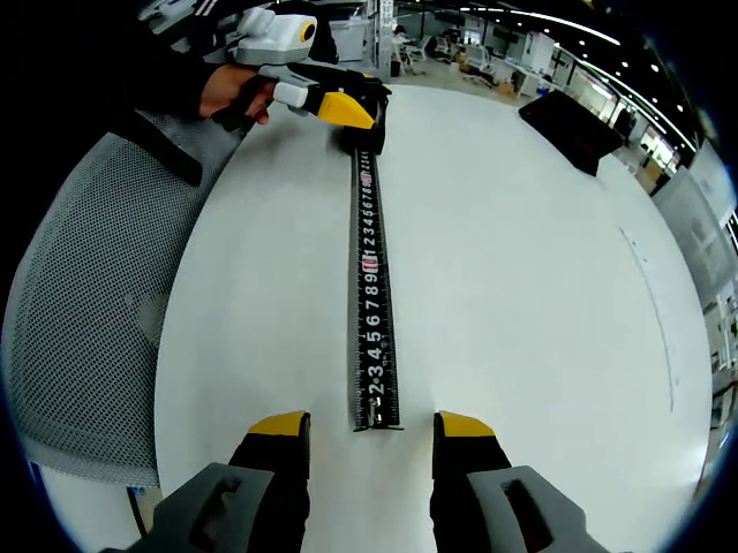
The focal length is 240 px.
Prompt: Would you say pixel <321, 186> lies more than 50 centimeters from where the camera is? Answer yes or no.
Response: No

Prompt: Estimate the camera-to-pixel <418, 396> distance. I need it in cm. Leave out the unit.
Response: 13.6

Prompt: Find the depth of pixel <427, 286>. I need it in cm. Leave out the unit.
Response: 16.9

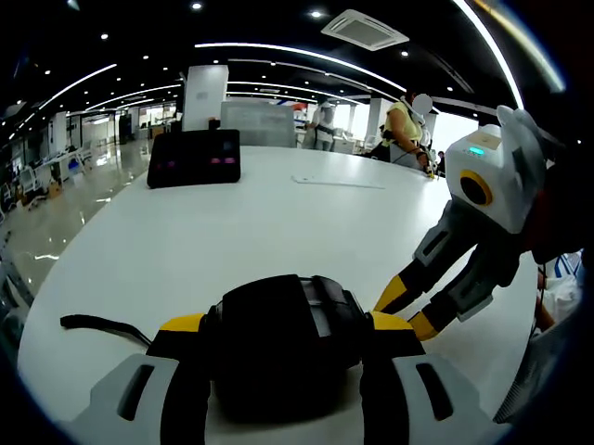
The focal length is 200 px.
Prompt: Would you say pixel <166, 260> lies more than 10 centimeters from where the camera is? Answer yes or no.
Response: Yes

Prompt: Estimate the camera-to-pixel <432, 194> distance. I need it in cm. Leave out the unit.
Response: 68.1

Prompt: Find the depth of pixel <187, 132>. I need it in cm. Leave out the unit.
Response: 40.4

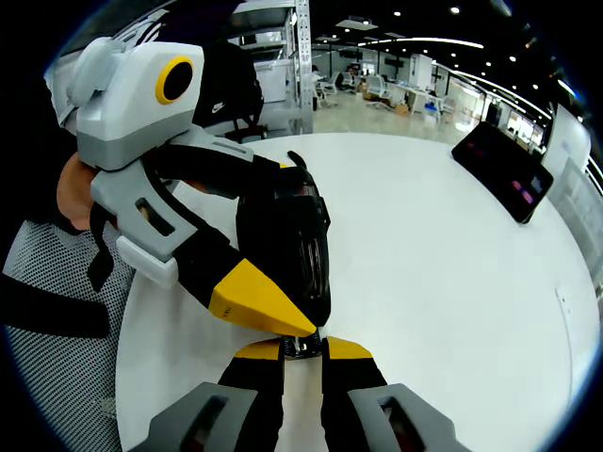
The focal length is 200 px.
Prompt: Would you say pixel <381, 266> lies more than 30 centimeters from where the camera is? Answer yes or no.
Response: No

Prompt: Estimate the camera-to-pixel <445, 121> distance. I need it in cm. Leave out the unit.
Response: 291.9

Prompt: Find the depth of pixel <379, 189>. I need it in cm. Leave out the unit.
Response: 23.8

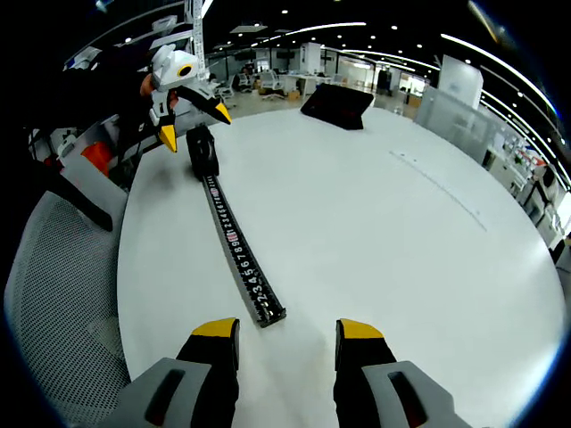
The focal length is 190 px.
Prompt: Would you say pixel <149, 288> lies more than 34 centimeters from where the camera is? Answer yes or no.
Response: No

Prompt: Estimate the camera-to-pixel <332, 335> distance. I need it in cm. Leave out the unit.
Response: 14.4

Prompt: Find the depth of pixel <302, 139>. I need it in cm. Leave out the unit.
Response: 40.0

